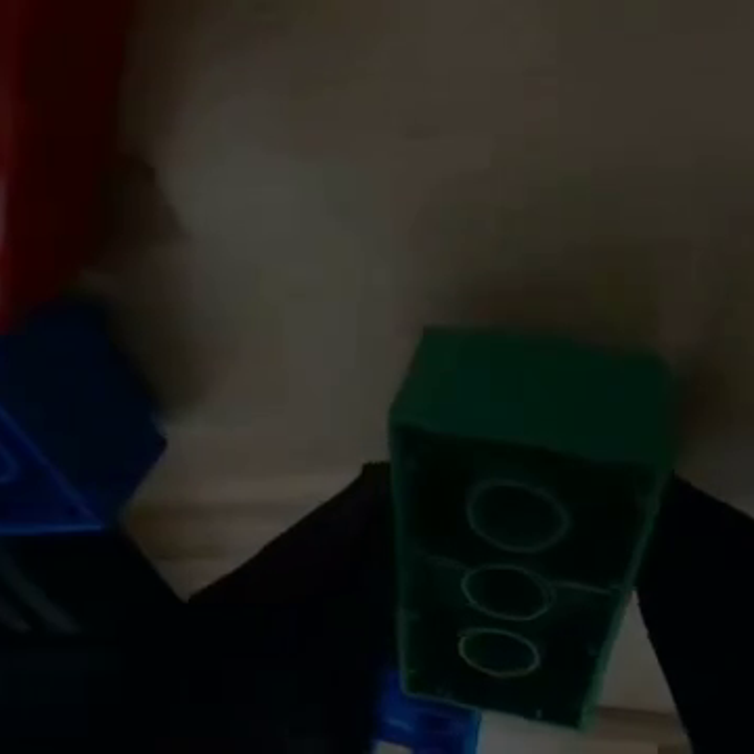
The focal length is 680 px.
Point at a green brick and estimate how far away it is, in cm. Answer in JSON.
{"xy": [533, 436], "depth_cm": 7.7}
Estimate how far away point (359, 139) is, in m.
0.079
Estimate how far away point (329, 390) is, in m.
0.104
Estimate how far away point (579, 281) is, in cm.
8.5
